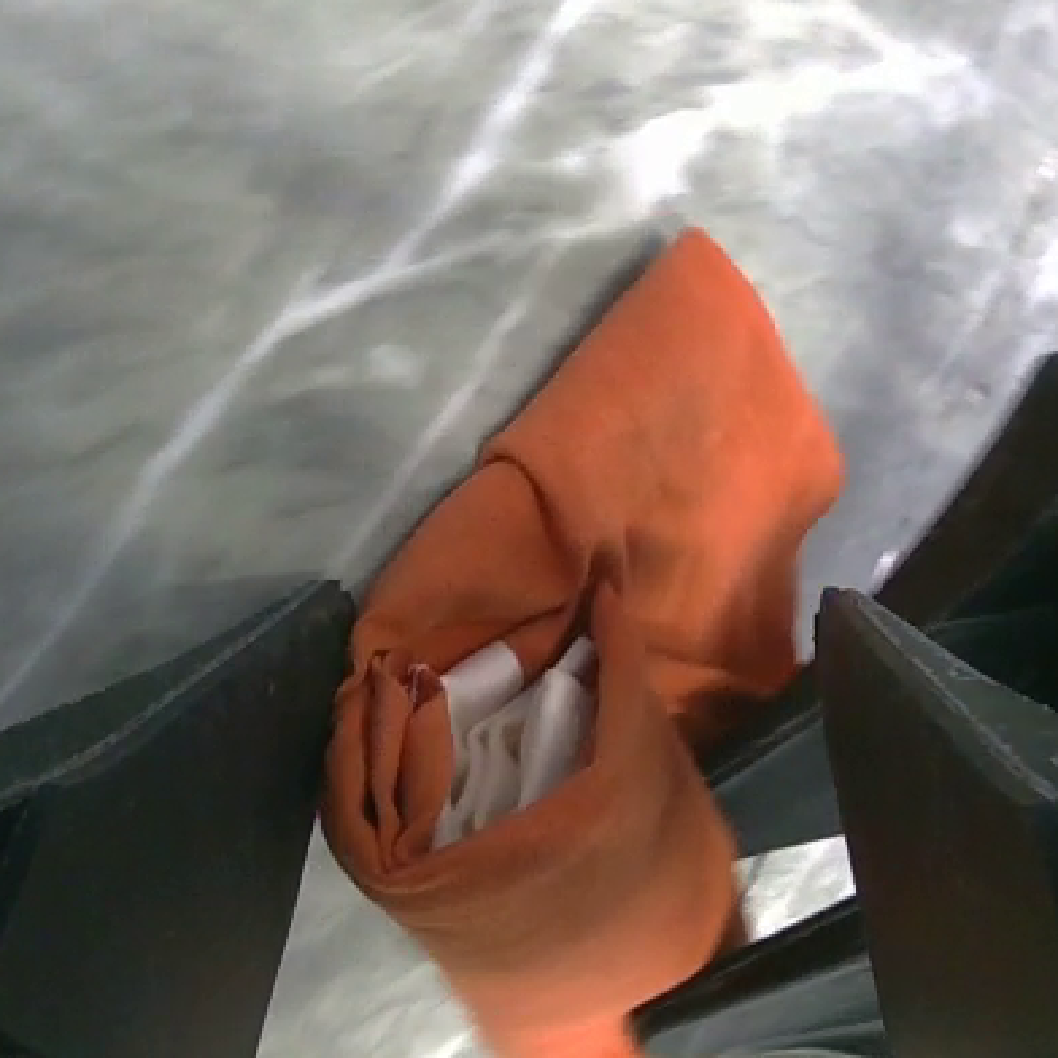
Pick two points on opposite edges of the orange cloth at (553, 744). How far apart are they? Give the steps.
Actual size ≈ 12.5 cm
Edges: (487, 1041), (665, 251)
Apparent size = √((665 - 487)² + (1041 - 251)²) = 810 px
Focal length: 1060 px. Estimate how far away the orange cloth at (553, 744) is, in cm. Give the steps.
Distance = focal length × actual size / apparent size = 1060 × 12.5 / 810 = 16.4 cm
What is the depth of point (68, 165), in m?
0.113
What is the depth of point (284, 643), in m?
0.123
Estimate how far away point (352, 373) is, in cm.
14.3
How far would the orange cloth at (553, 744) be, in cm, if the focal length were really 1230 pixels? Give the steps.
Distance = focal length × actual size / apparent size = 1230 × 12.5 / 810 = 19.0 cm
